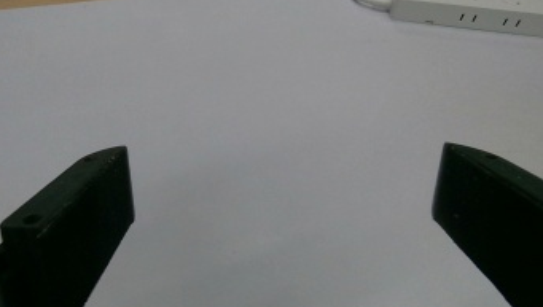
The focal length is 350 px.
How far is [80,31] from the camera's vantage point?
12.44 inches

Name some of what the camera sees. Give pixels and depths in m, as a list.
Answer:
- strip [489, 3]: 0.373 m

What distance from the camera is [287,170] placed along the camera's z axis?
0.22m

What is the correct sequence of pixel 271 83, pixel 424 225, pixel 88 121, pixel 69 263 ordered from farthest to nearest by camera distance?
pixel 271 83, pixel 88 121, pixel 424 225, pixel 69 263

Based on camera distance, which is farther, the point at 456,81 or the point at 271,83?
the point at 456,81

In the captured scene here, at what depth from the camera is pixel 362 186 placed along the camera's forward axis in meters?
0.21

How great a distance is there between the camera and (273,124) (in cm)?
24.6

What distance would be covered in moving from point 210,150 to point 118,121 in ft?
0.24

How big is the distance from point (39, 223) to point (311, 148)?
0.19 meters

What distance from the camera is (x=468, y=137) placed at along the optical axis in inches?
10.02

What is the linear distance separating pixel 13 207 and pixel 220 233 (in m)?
0.12

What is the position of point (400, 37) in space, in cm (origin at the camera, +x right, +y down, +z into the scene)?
(13.0, -11.8, 35.5)

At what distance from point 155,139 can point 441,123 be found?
20.7cm

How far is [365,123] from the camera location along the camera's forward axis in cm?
25.6

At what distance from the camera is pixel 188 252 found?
0.17 m

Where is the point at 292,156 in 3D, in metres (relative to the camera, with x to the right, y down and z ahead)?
(0.013, 0.002, 0.226)

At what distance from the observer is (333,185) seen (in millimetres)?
213

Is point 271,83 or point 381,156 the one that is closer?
point 381,156
